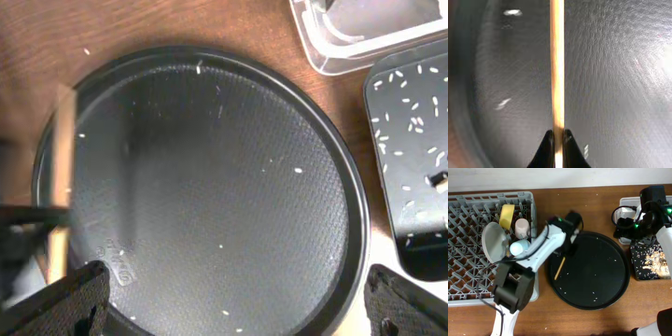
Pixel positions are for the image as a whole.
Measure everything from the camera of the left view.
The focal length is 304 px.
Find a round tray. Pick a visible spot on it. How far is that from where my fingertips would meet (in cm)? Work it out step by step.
Where the fingertips would meet: pixel (234, 278), depth ≈ 9.5 cm
Round tray: pixel (220, 187), depth ≈ 31.0 cm
Forward = object depth − fingertip depth = 31.0 − 9.5 = 21.5 cm
Right of the fingertips ≈ -1.6 cm
Down from the fingertips ≈ -1.5 cm
Distance = √(forward² + right² + down²) = √(21.5² + (-1.6)² + (-1.5)²) = 21.6 cm
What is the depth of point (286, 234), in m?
0.31
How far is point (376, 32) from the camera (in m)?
0.25
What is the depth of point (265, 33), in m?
0.27
